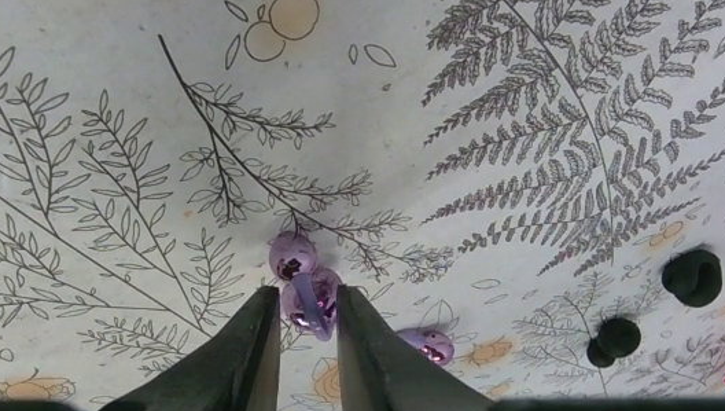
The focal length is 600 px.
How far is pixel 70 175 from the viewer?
0.118 m

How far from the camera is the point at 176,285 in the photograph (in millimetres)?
154

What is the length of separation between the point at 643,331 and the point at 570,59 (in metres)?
0.196

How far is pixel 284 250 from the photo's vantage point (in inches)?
6.14

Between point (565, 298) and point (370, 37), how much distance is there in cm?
15.7

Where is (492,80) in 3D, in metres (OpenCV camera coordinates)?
(0.030, -0.029, 0.142)

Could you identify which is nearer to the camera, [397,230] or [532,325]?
[397,230]

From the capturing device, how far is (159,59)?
108 mm

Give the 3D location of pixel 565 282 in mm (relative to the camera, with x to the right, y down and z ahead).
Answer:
(75, 29, 230)

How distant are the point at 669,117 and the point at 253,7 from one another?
12.8 cm

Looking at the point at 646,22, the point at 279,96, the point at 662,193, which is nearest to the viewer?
the point at 279,96

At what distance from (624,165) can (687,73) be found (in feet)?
0.104

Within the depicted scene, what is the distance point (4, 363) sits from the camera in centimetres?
15.1

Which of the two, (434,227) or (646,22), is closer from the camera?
(646,22)

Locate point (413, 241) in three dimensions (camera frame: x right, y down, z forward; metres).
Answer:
(0.015, 0.011, 0.177)

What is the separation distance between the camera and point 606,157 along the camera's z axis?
0.180 metres

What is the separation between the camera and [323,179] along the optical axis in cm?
14.6

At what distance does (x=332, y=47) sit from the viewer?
0.120 m

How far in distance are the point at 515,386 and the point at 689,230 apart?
0.109 m

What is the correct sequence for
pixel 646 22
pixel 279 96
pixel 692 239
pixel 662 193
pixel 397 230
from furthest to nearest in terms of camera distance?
1. pixel 692 239
2. pixel 662 193
3. pixel 397 230
4. pixel 646 22
5. pixel 279 96

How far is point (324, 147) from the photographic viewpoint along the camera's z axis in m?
0.138

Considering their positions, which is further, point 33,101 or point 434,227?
point 434,227

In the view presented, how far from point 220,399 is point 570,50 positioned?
0.374 ft
